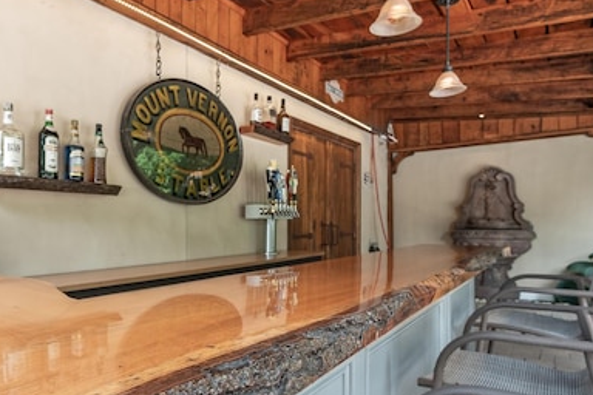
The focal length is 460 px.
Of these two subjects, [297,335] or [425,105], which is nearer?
[297,335]

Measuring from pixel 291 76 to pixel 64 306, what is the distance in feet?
11.3

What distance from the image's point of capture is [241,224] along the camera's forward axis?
3283 mm

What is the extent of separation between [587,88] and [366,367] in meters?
4.81

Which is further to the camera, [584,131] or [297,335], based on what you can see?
[584,131]

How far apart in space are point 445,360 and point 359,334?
0.78m

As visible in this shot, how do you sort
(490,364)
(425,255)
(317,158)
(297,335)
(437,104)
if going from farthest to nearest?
(437,104) > (317,158) > (425,255) > (490,364) > (297,335)

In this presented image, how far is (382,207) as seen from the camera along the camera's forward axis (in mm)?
6191

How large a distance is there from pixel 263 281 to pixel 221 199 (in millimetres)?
1970

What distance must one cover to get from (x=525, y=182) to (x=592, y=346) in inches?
200

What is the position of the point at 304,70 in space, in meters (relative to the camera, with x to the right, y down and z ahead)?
(0.04, -1.08, 4.19)

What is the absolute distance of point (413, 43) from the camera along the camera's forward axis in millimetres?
3739

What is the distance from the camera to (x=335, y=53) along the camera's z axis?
382 centimetres

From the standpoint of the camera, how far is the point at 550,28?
3.96 meters

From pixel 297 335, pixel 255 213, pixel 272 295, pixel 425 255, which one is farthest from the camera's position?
pixel 255 213

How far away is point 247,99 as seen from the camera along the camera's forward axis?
11.2 ft

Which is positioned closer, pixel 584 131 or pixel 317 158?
pixel 317 158

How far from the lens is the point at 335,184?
4.83 meters

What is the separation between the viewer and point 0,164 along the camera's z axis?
1674mm

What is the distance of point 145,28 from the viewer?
2.52 meters

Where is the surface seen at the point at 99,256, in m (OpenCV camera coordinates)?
(-0.97, 0.29, 2.14)

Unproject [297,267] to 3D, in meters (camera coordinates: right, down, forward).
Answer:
(0.00, 0.24, 1.60)

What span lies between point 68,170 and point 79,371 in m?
1.77
